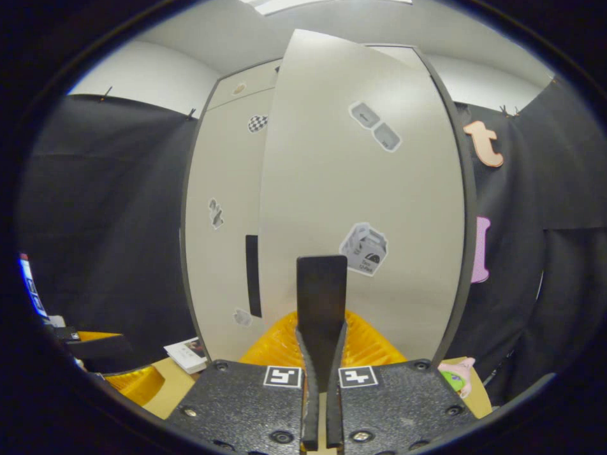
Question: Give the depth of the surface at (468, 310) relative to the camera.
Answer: 58.4cm

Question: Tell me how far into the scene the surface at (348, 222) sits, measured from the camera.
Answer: 14.4cm

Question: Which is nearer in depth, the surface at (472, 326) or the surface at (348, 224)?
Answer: the surface at (348, 224)

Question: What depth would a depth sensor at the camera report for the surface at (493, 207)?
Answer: 57.0cm

